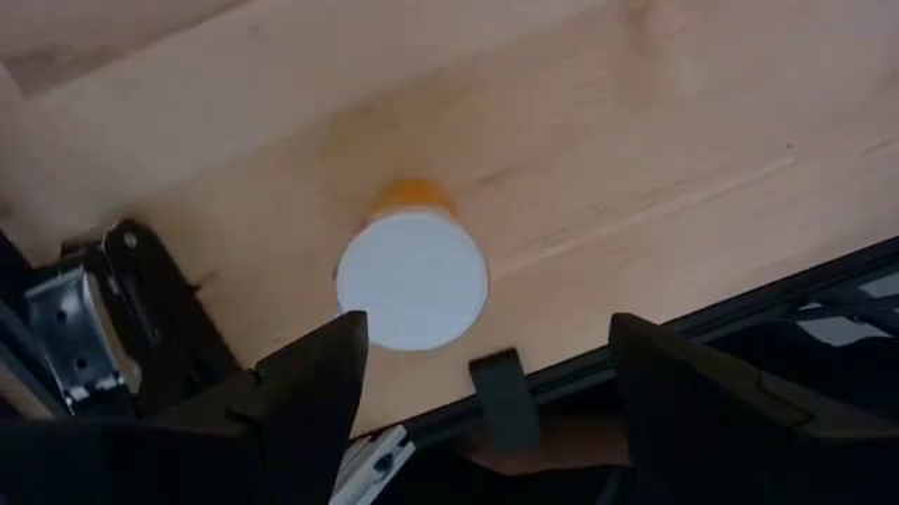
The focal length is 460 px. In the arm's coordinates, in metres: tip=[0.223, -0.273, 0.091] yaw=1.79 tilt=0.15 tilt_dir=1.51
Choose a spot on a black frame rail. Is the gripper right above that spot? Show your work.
Black frame rail: at (731, 316)
Where the gripper would land: (475, 290)
Gap right in the picture ≈ 0.144 m
Gap up in the picture ≈ -0.056 m
Picture right, in the arm's axes = (cos(yaw), sin(yaw)) = (cos(1.79), sin(1.79)) = (-0.217, 0.976)
Picture up, in the arm's axes = (-sin(yaw), cos(yaw)) = (-0.976, -0.217)
Move = gap right * picture right + gap up * picture up = 0.144 * (-0.217, 0.976) + (-0.056) * (-0.976, -0.217) = (0.023, 0.153) m
New position = tip + move = (0.223, -0.273) + (0.023, 0.153) = (0.246, -0.120) m
Distance to move = sqrt(0.023^2 + 0.153^2) = 0.155 m
Lined up (within 0.02 m)? 0.155 >= 0.02, so no
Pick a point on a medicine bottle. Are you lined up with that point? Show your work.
Medicine bottle: at (412, 278)
Where the gripper would land: (475, 290)
Gap right in the picture ≈ -0.017 m
Gap up in the picture ≈ 0.005 m
Picture right, in the arm's axes = (cos(yaw), sin(yaw)) = (cos(1.79), sin(1.79)) = (-0.217, 0.976)
Picture up, in the arm's axes = (-sin(yaw), cos(yaw)) = (-0.976, -0.217)
Move = gap right * picture right + gap up * picture up = -0.017 * (-0.217, 0.976) + 0.005 * (-0.976, -0.217) = (-0.001, -0.018) m
New position = tip + move = (0.223, -0.273) + (-0.001, -0.018) = (0.222, -0.291) m
Distance to move = sqrt((-0.001)^2 + (-0.018)^2) = 0.018 m
Lined up (within 0.02 m)? 0.018 < 0.02, so yes
